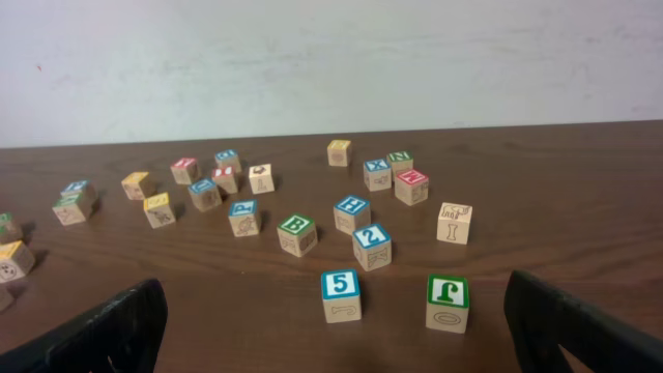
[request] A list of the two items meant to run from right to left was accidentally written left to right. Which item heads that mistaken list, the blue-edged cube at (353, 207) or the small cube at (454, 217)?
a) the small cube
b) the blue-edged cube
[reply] b)
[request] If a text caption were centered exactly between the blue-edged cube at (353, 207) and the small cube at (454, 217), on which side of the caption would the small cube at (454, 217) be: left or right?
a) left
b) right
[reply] b)
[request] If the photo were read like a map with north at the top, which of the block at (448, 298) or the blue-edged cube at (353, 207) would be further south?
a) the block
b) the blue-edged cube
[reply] a)
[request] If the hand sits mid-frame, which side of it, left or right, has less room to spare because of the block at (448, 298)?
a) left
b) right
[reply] b)
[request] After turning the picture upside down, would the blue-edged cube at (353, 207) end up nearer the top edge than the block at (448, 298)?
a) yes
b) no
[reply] b)
